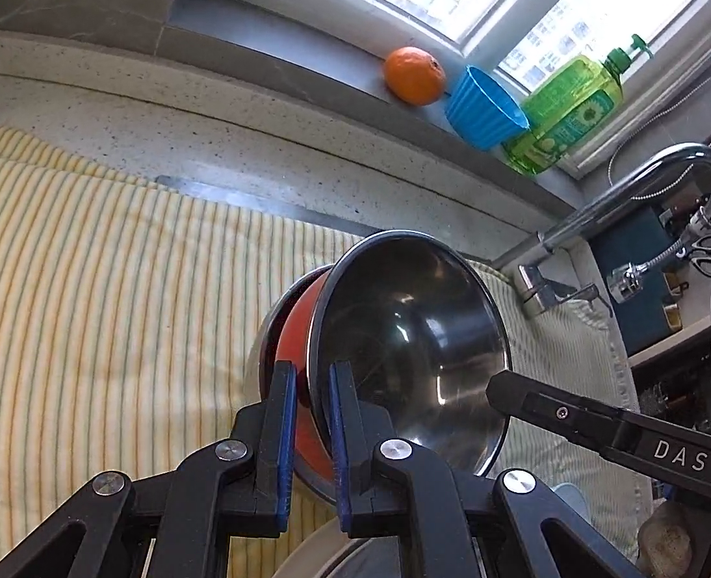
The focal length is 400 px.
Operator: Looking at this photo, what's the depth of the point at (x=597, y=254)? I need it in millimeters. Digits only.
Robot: 720
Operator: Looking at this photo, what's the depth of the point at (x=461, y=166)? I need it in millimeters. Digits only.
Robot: 510
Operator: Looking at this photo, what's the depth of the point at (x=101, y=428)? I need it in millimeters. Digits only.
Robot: 176
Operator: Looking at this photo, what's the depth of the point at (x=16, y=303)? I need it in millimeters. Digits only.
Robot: 171
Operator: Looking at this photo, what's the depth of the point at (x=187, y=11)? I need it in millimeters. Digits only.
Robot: 298
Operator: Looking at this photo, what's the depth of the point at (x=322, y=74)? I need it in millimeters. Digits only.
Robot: 363
